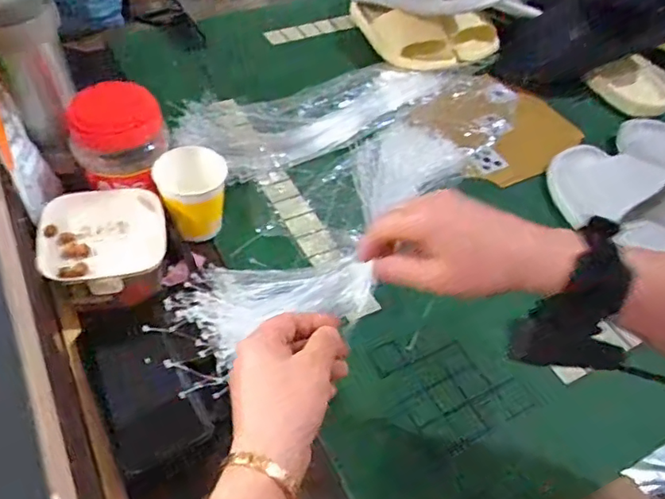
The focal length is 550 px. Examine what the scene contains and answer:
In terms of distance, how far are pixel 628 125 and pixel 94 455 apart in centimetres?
76.1

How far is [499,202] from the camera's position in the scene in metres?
0.696

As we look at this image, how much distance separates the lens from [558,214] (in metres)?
0.672

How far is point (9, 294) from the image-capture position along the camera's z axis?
1.396 ft

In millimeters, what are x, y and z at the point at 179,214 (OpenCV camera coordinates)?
(-155, -35, 562)

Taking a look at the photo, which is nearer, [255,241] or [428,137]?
[255,241]

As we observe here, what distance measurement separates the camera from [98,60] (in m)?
0.802

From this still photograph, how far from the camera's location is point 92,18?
2.755 feet

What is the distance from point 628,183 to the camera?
0.738 metres

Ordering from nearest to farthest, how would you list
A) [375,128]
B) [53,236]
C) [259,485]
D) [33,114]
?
[259,485]
[53,236]
[33,114]
[375,128]

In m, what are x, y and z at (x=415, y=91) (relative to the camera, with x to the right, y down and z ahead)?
(0.112, -0.214, 0.752)

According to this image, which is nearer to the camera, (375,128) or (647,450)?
(647,450)

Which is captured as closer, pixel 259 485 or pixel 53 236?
pixel 259 485

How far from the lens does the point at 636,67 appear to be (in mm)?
729

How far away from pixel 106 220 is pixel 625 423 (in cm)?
55.9

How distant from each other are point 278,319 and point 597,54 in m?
0.662

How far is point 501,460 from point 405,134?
0.417m

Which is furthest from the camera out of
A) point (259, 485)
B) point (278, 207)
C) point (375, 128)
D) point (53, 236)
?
point (375, 128)

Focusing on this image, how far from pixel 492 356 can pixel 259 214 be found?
0.302 m

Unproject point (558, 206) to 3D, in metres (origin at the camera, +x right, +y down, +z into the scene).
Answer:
(0.272, -0.051, 0.669)

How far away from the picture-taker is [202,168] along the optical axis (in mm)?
579

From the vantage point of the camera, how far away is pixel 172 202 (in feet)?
1.830

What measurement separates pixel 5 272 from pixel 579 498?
20.23 inches
